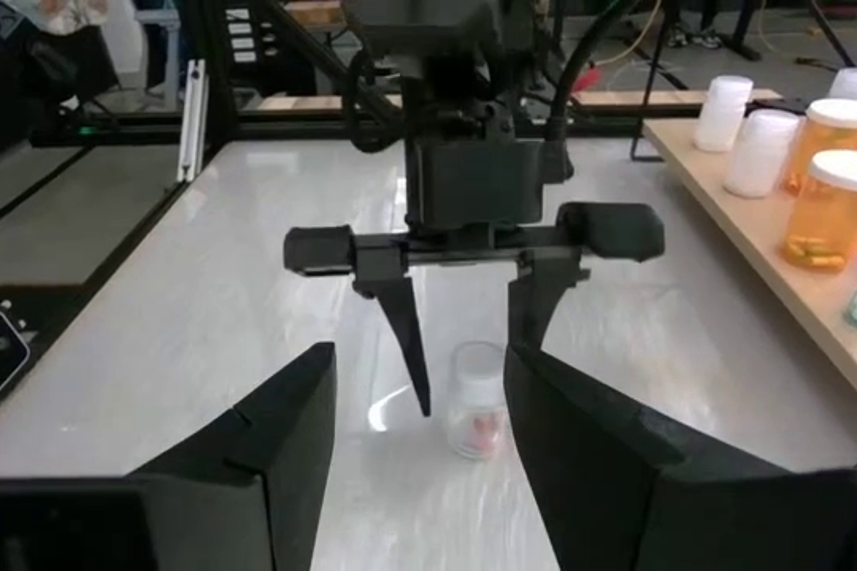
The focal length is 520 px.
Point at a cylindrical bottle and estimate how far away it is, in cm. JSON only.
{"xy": [759, 156], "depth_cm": 39.2}
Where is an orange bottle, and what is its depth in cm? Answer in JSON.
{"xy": [843, 121], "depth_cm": 36.0}
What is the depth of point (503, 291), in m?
0.402
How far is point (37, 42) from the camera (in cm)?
65.0
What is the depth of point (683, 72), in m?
3.243
